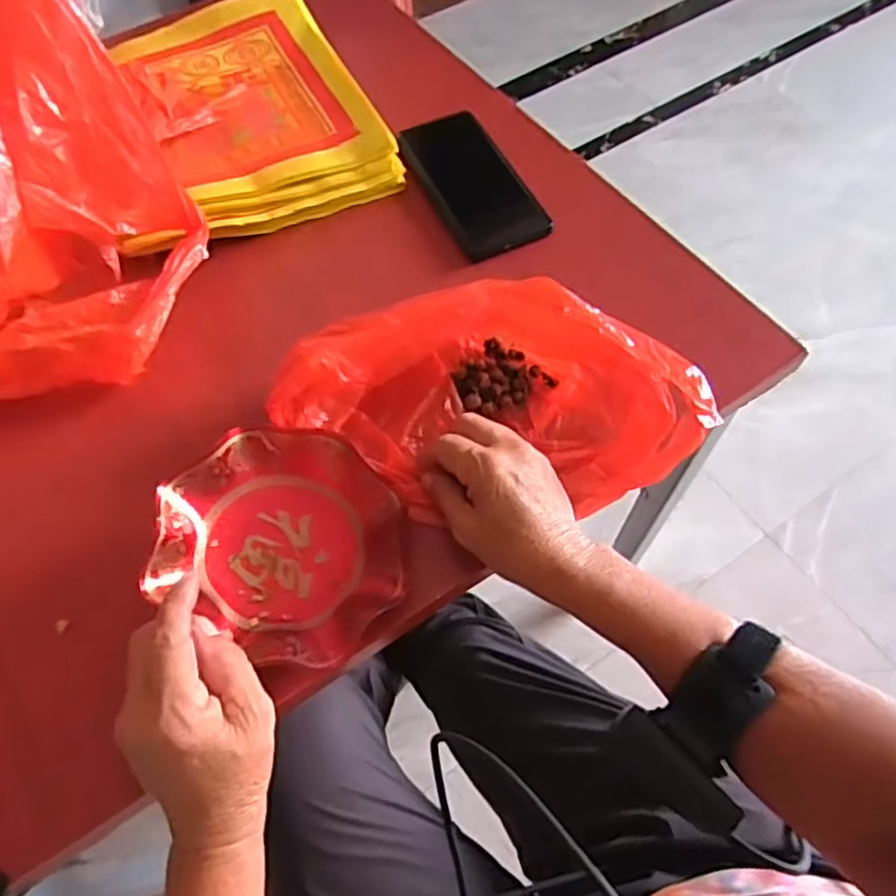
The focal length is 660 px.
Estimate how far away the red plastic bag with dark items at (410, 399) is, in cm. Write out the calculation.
Opposite edges: (265, 408), (712, 391)
Actual size ≈ 28.9 cm
Apparent size = √((712 − 265)² + (408 − 391)²) = 447 px
Distance from the camera = focal length × actual size ÷ apparent size = 660 × 28.9 ÷ 447 = 42.7 cm
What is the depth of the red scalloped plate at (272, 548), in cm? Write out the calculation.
Opposite edges: (140, 584), (405, 582)
Actual size ≈ 15.5 cm
Apparent size = √((405 − 140)² + (584 − 582)²) = 265 px
Distance from the camera = focal length × actual size ÷ apparent size = 660 × 15.5 ÷ 265 = 38.6 cm
